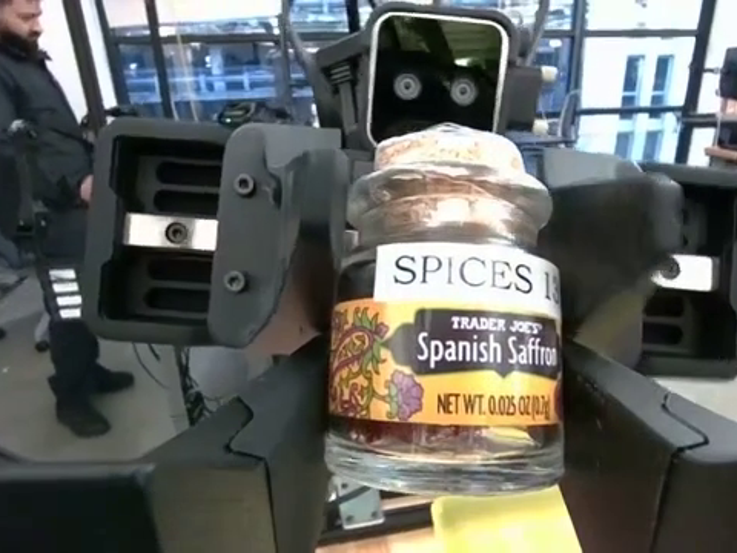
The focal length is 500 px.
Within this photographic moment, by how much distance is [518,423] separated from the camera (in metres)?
0.074

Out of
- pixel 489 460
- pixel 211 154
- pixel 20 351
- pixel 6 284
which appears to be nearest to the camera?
pixel 489 460

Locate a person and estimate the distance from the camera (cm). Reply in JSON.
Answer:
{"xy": [16, 154], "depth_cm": 154.5}

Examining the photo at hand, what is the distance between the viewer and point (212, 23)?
428.8 centimetres

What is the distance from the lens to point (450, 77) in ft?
0.513

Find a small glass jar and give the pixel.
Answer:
[444,332]

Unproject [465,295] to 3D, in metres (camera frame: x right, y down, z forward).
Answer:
(0.015, 0.003, 0.076)

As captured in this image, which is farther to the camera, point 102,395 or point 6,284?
point 6,284

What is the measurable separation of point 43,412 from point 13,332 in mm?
1035

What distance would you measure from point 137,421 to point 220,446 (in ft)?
7.860

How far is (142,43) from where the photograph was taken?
154.07 inches

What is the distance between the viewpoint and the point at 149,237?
0.142m

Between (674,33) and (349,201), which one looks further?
(674,33)

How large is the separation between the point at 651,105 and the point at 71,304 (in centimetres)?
493.4

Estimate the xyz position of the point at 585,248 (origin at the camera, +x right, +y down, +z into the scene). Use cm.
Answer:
(3.8, -0.5, 8.6)

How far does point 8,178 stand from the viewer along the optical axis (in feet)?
5.146

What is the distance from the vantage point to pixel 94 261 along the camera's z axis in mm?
140

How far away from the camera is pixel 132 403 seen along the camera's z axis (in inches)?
90.48

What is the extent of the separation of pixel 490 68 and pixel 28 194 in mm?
1739
